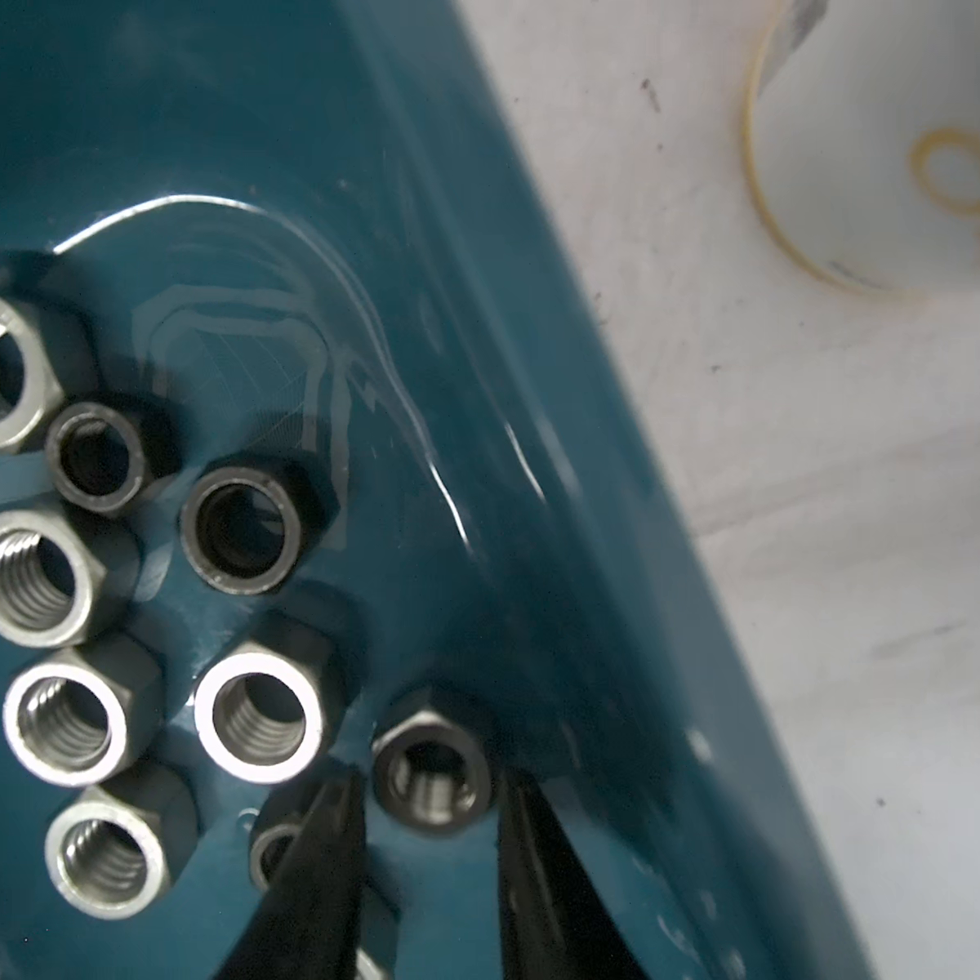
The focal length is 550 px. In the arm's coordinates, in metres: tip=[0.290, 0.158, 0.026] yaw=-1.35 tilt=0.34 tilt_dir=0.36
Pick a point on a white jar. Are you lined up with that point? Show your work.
White jar: pixel (942, 144)
Spot straight below the gripper: (438, 803)
Error right in the picture ~ 0.047 m
Error up in the picture ~ 0.086 m
Picture right, in the arm's axes = (cos(yaw), sin(yaw)) = (cos(-1.35), sin(-1.35)) = (0.219, -0.976)
Picture up, in the arm's axes = (-sin(yaw), cos(yaw)) = (0.976, 0.219)
Move = error right * picture right + error up * picture up = 0.047 * (0.219, -0.976) + 0.086 * (0.976, 0.219) = (0.094, -0.027) m
New position = tip + move = (0.290, 0.158) + (0.094, -0.027) = (0.384, 0.131) m
Distance to move = sqrt(0.094**2 + (-0.027)**2) = 0.098 m
Lined up (within 0.02 m)? 0.098 >= 0.02, so no
